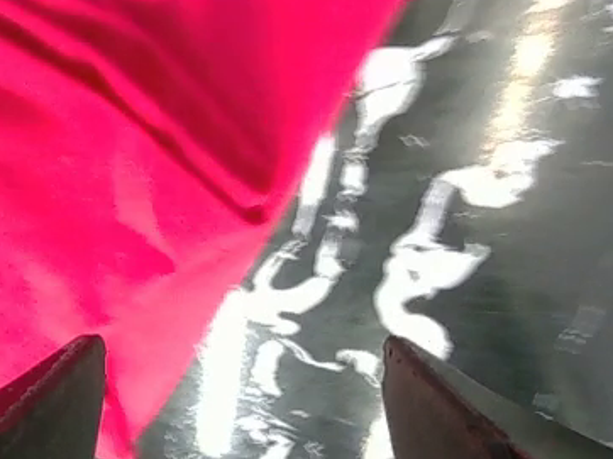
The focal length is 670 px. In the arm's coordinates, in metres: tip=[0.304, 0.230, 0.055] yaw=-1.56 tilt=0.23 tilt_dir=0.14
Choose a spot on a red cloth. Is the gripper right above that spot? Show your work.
Red cloth: at (21, 94)
Spot straight below the gripper: (244, 260)
Gap right in the image ~ -0.045 m
Gap up in the image ~ 0.052 m
Image right, in the arm's axes = (cos(yaw), sin(yaw)) = (cos(-1.56), sin(-1.56)) = (0.011, -1.000)
Image up, in the arm's axes = (-sin(yaw), cos(yaw)) = (1.000, 0.011)
Move = gap right * image right + gap up * image up = -0.045 * (0.011, -1.000) + 0.052 * (1.000, 0.011) = (0.052, 0.046) m
New position = tip + move = (0.304, 0.230) + (0.052, 0.046) = (0.356, 0.276) m
Length of the move = sqrt(0.052**2 + 0.046**2) = 0.069 m
Lined up (within 0.02 m)? 0.069 >= 0.02, so no
